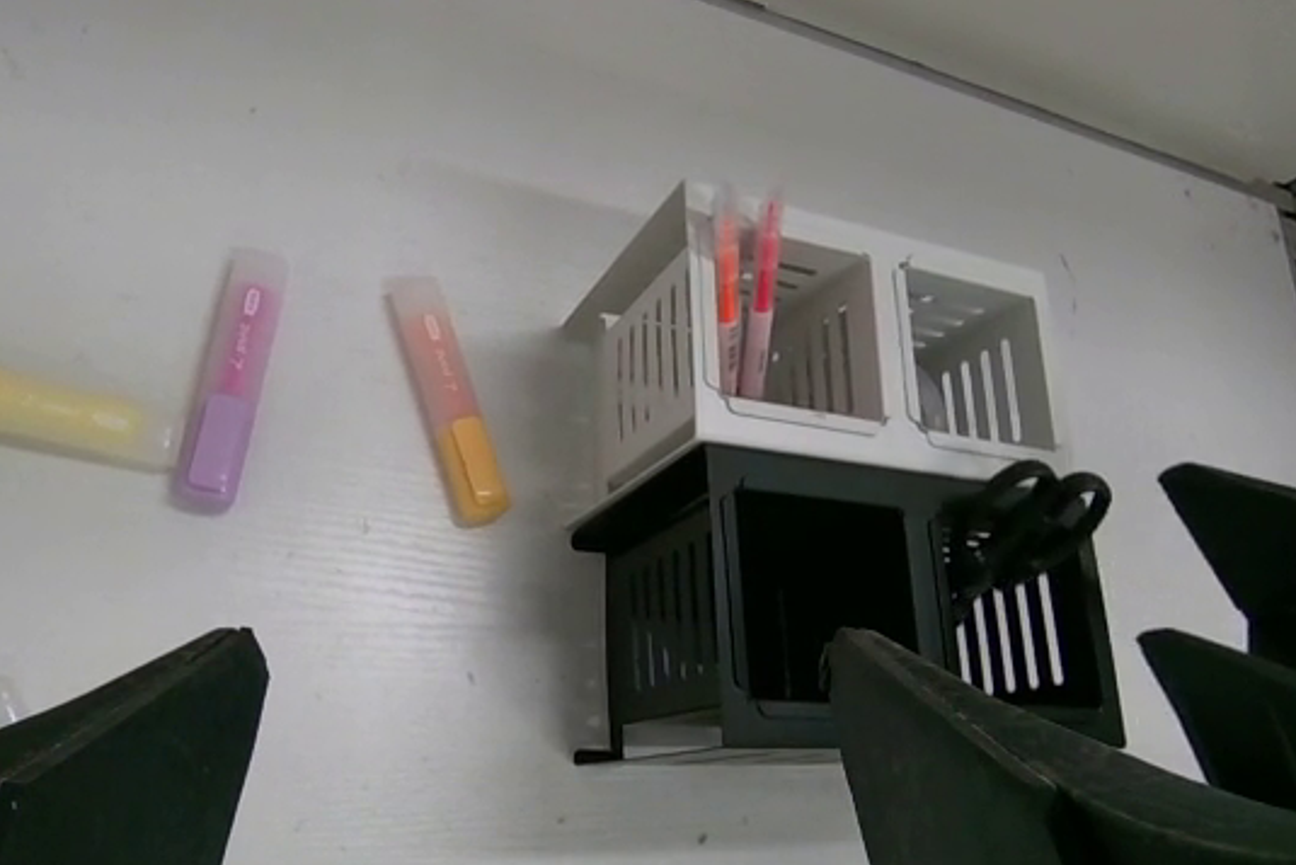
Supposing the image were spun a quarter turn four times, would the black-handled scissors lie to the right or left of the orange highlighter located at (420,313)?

right

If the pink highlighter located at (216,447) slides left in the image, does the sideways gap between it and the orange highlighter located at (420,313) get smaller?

no

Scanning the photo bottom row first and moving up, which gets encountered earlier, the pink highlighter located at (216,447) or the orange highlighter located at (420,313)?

the pink highlighter

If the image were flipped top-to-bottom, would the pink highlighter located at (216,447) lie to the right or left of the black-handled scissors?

left

